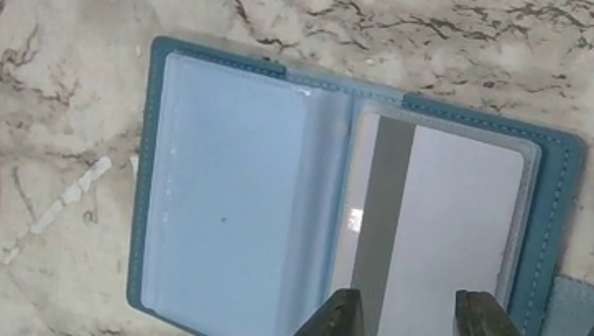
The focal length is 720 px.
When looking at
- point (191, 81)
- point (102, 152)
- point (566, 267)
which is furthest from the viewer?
point (102, 152)

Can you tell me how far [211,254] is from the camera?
256 millimetres

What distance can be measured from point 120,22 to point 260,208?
0.101 meters

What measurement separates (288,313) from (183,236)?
48mm

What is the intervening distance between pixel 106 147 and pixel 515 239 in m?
0.178

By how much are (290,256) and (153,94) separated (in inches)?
3.13

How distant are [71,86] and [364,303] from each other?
0.161 m

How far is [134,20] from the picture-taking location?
290mm

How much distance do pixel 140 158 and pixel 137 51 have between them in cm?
4.3

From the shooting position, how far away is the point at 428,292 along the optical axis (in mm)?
211

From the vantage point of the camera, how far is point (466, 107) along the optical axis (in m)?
0.209

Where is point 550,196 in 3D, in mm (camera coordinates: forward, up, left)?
(190, -8, -70)

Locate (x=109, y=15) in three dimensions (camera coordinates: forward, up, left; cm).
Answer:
(29.8, 5.8, 7.0)

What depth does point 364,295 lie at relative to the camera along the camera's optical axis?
225 mm

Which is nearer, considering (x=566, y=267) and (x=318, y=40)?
(x=566, y=267)

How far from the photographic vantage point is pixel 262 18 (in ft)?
0.830

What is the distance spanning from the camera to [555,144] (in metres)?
0.189

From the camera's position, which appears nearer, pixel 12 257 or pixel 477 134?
pixel 477 134

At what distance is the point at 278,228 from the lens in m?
0.240

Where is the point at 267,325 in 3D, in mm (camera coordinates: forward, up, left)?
(247, -54, 9)

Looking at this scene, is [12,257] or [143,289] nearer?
[143,289]

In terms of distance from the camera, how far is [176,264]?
0.870 feet

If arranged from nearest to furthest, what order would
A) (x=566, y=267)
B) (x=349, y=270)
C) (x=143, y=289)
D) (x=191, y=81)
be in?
(x=566, y=267)
(x=349, y=270)
(x=191, y=81)
(x=143, y=289)
